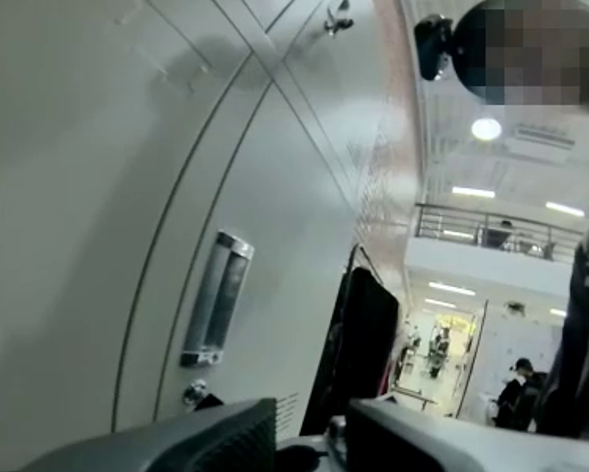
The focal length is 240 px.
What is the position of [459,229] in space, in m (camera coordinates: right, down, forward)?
(3.161, -0.246, 4.035)

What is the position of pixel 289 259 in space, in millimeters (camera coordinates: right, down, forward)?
(-6, 25, 256)

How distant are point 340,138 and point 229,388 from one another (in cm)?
34.4

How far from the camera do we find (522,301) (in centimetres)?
304.4

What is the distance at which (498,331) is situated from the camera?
2.62 m

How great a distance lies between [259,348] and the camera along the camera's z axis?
0.22m

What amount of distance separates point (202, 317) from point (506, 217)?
5393mm

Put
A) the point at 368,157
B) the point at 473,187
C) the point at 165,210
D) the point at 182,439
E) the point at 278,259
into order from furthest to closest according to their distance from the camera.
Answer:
the point at 473,187
the point at 368,157
the point at 278,259
the point at 165,210
the point at 182,439

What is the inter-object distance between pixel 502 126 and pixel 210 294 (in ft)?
16.99

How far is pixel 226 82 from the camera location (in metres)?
0.16

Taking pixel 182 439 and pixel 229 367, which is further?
pixel 229 367

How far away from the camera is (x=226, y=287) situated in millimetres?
181

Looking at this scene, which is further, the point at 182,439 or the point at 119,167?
the point at 119,167

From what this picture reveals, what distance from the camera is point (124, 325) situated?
113mm

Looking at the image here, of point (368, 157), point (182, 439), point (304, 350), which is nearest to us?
point (182, 439)

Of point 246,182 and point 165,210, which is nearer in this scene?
point 165,210

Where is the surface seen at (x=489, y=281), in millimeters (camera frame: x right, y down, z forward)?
(3274, 614, 3211)

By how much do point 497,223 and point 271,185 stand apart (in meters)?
5.21

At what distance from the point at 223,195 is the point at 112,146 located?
0.08 m

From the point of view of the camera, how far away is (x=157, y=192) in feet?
0.43

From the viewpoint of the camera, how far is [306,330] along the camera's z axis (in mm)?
306

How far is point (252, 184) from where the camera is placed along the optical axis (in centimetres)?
19.9

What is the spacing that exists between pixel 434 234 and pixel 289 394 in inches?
189.10
